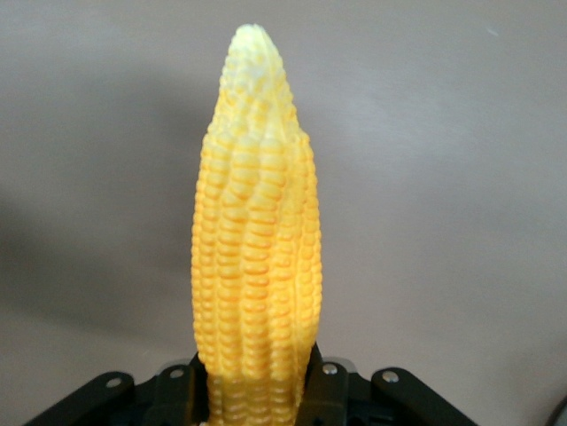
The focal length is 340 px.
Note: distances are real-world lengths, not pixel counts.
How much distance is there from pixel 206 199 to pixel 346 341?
0.998 feet

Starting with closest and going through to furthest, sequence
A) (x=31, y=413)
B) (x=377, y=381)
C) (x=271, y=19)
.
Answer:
(x=377, y=381)
(x=271, y=19)
(x=31, y=413)

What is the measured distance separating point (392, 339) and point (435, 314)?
0.051 metres

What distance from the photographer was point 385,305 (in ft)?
1.158

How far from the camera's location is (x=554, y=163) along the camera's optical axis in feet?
1.005

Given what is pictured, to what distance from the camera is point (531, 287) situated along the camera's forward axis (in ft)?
1.119

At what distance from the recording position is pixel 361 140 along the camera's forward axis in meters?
0.308

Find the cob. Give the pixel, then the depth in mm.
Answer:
(255, 240), 111 mm

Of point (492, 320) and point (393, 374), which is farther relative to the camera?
point (492, 320)

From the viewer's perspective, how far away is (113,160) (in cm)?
32.3

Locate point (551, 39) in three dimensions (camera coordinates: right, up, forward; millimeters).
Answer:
(217, 143, 279)

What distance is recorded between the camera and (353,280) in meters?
0.347

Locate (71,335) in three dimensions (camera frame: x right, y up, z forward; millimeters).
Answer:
(-241, -136, 382)

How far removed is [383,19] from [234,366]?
28.5cm

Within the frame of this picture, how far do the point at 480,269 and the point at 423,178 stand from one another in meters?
0.112

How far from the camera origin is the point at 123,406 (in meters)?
0.104

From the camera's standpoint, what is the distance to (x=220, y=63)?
0.295m

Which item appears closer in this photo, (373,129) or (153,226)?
(373,129)
